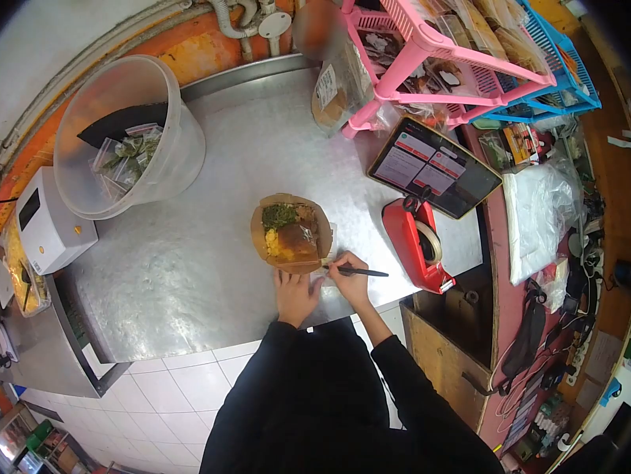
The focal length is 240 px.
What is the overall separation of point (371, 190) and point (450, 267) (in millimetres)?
280

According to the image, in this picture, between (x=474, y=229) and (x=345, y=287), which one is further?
(x=474, y=229)

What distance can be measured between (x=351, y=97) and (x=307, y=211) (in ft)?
0.706

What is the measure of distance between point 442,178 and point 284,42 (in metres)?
0.438

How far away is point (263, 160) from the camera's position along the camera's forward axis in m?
0.466

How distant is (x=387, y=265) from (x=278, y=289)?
23.6 centimetres

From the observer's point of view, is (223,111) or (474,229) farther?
(474,229)

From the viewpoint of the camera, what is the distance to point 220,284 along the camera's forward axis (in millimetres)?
475

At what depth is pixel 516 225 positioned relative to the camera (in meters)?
0.487

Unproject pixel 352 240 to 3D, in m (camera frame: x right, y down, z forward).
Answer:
(0.076, 0.006, 0.495)

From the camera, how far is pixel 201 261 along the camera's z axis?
46.6cm

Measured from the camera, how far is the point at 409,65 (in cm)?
20.3

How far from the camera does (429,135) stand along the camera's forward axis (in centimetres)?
36.7

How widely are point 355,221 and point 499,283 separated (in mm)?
460

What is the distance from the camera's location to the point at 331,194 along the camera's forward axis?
487 mm

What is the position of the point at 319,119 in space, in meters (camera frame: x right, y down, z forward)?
(0.010, -0.236, 0.450)

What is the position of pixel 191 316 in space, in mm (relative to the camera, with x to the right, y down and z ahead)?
(-275, 176, 468)

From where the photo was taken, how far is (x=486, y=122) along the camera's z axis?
1.525 ft

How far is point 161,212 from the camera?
1.468ft

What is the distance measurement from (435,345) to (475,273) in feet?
1.221
